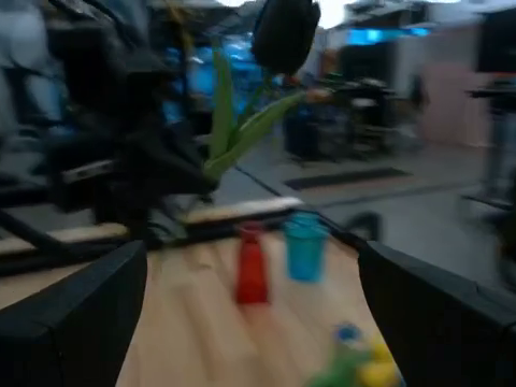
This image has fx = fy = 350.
Q: Estimate how much forward motion is left before the fingertips draw even with the red vase at (x=253, y=264). I need it in cm. Number only.
A: 31.3
Q: Up or down in the image to point at the red vase at (x=253, y=264)?
A: down
